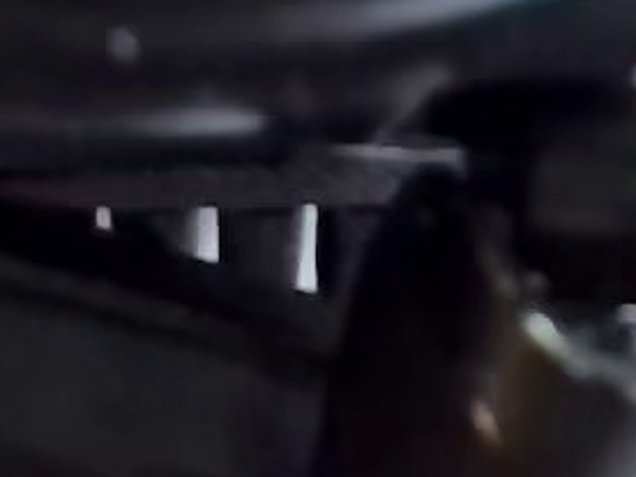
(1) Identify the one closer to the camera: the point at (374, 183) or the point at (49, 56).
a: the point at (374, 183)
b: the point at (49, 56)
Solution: b
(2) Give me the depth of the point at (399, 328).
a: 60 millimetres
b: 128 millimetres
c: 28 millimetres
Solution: a
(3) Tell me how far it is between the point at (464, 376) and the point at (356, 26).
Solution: 25 millimetres.
